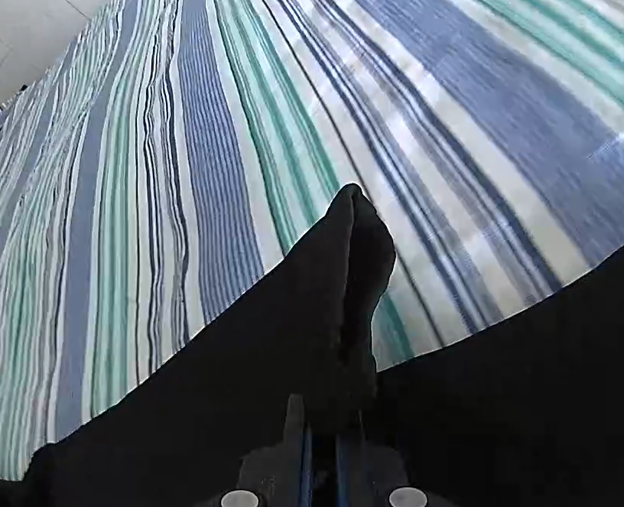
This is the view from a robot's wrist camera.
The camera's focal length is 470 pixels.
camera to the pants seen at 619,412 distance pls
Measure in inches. 5.3 inches
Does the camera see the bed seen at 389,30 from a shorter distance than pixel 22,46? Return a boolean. true
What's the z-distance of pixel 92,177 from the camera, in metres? 0.535 metres
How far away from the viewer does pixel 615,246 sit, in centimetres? 17.0 centimetres
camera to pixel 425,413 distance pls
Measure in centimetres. 17.7 centimetres
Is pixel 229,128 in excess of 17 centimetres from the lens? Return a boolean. true
